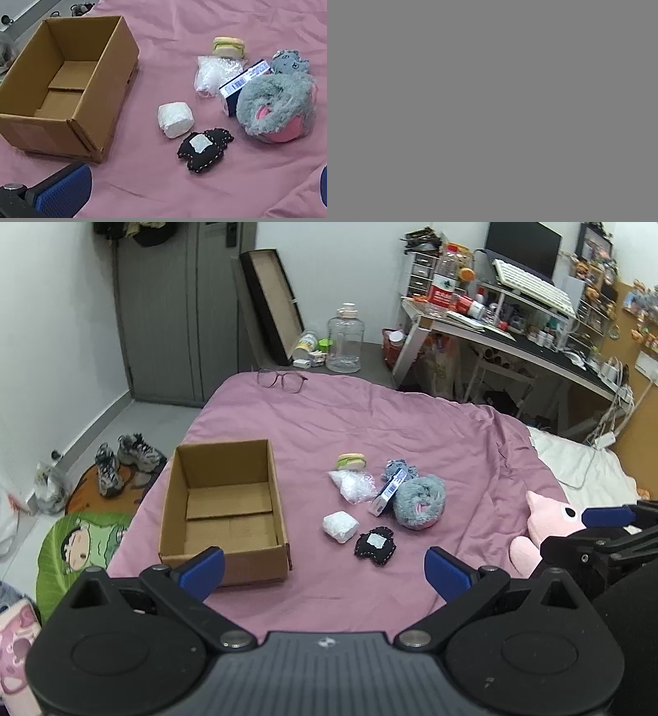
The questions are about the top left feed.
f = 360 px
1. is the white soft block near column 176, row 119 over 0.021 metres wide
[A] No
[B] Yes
[B]
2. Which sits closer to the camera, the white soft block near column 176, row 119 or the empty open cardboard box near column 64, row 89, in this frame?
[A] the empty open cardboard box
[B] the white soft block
[B]
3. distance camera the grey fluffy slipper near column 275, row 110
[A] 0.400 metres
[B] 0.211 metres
[A]
